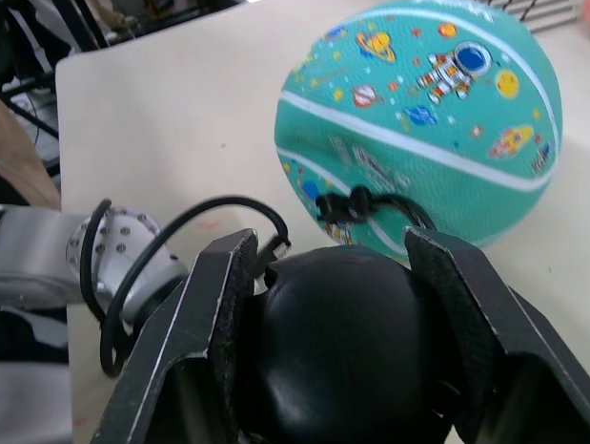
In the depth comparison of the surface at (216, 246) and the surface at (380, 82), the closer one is the surface at (216, 246).
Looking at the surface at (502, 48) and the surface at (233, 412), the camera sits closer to the surface at (233, 412).
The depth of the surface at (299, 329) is 0.068 m.
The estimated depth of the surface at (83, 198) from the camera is 0.368 m.
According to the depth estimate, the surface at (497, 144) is 0.165 m from the camera.
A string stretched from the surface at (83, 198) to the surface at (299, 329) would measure 0.371 m.
